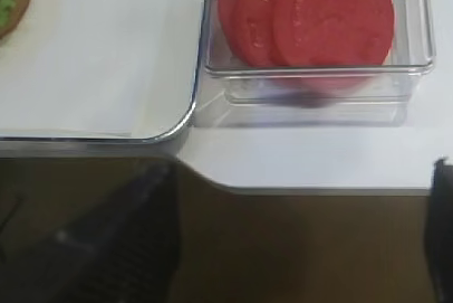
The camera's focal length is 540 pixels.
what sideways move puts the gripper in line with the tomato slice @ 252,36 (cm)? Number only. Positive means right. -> -2.9
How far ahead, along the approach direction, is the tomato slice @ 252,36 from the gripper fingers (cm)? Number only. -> 21.3
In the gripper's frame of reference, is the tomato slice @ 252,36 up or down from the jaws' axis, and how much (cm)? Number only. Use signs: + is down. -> 2.1
